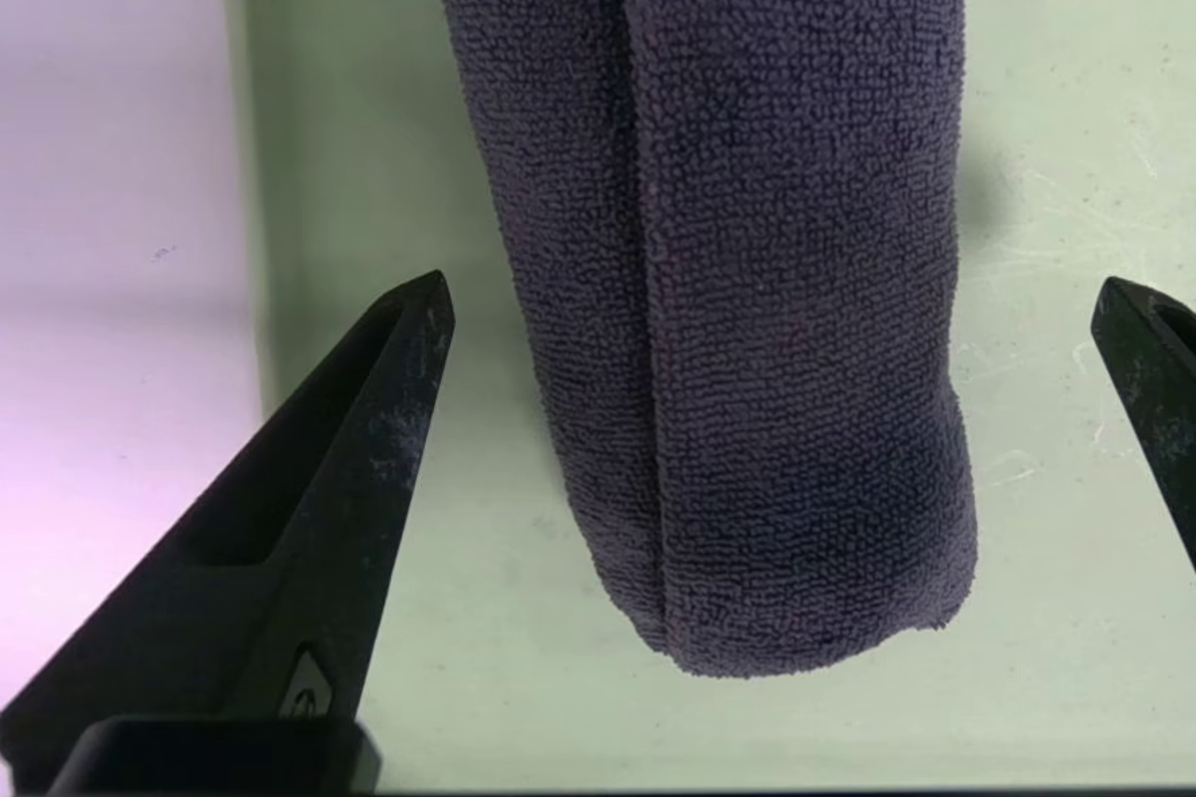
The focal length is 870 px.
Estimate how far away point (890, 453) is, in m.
0.117
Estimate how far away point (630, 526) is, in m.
0.126
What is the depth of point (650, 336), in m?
0.106
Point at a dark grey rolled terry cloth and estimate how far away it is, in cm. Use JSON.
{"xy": [743, 240], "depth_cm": 10.2}
